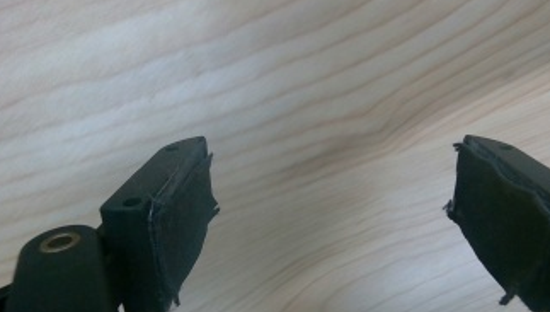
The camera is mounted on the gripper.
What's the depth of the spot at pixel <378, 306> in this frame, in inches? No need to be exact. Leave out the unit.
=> 5
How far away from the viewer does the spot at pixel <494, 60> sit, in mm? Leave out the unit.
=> 145
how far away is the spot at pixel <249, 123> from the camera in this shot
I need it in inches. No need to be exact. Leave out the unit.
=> 6
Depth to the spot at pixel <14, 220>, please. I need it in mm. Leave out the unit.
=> 138
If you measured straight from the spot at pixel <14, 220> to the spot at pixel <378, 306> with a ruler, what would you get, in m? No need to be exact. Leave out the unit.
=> 0.13
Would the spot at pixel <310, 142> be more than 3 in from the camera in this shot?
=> yep
